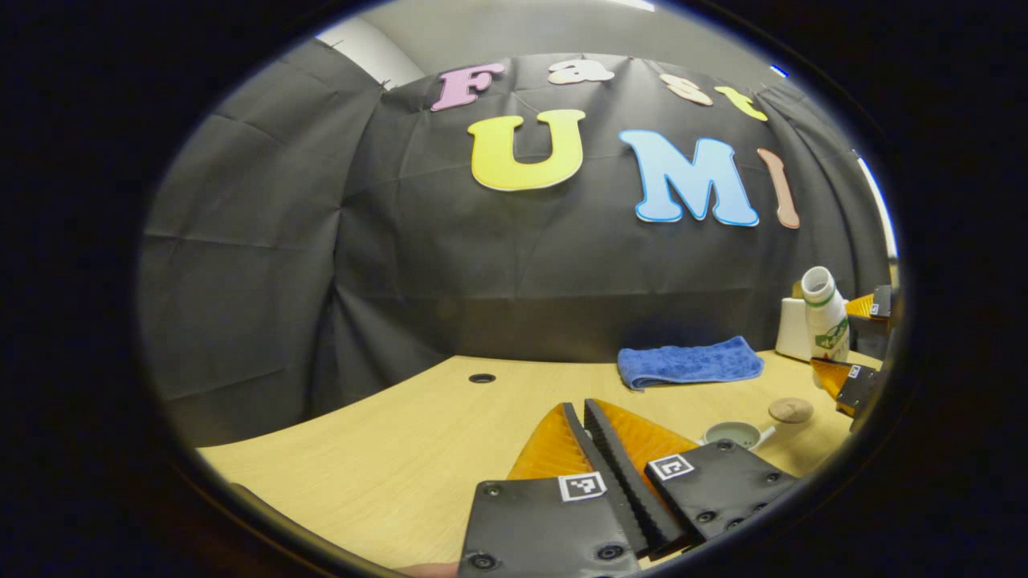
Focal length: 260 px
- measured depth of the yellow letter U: 634 mm.
